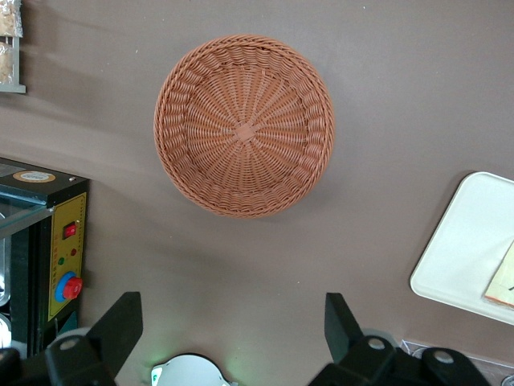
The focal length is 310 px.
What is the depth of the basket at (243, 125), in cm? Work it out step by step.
Actual size ~ 28.9 cm
Edge pixels: (243, 34), (243, 217)
Size in pixels = 217 - 34 = 183 px
Distance = focal length * actual size / size in pixels = 310 * 28.9 / 183 = 49.0 cm
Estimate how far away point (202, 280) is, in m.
0.651
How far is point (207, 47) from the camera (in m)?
0.472
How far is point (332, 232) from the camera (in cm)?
60.4
